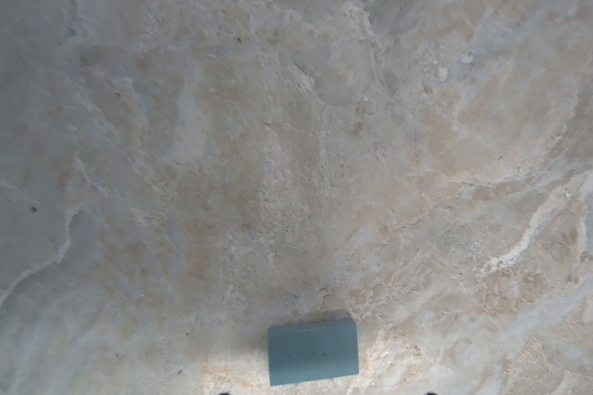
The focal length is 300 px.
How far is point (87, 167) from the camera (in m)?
0.135
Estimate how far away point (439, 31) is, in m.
0.155
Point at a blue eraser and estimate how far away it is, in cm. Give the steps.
Pixel: (313, 351)
Edge pixels: (268, 357), (357, 345)
Size in pixels = √((357 − 268)² + (357 − 345)²) = 90 px
Actual size ≈ 4.3 cm
Depth = focal length × actual size / size in pixels = 300 × 4.3 / 90 = 14.3 cm
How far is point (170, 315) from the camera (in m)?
0.142
